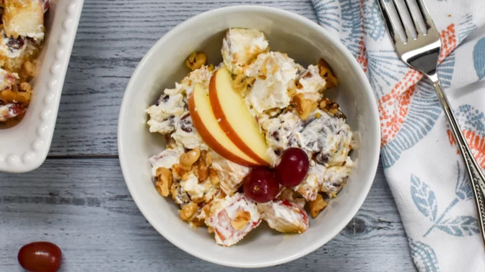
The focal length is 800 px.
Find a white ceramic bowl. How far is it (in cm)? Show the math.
Location: (174, 69)
Opposite edges: (148, 53), (351, 217)
Size in pixels = √((351 - 148)² + (217 - 53)²) = 261 px
Actual size ≈ 15.6 cm
Depth = focal length · actual size / size in pixels = 800 · 15.6 / 261 = 47.8 cm
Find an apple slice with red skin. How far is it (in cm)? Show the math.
Location: (236, 117)
Opposite edges: (212, 74), (262, 164)
Size in pixels = √((262 - 212)² + (164 - 74)²) = 103 px
Actual size ≈ 6.0 cm
Depth = focal length · actual size / size in pixels = 800 · 6.0 / 103 = 46.6 cm
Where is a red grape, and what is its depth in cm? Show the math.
Location: (292, 167)
Opposite edges: (284, 185), (300, 149)
Size in pixels = √((300 - 284)² + (185 - 149)²) = 39 px
Actual size ≈ 2.2 cm
Depth = focal length · actual size / size in pixels = 800 · 2.2 / 39 = 45.1 cm
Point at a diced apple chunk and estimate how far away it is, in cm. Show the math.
Location: (232, 218)
Opposite edges: (214, 234), (253, 202)
Size in pixels = √((253 - 214)² + (234 - 202)²) = 50 px
Actual size ≈ 3.0 cm
Depth = focal length · actual size / size in pixels = 800 · 3.0 / 50 = 48.0 cm
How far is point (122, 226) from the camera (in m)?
0.526
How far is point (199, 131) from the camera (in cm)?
46.6
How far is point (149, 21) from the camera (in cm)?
52.1
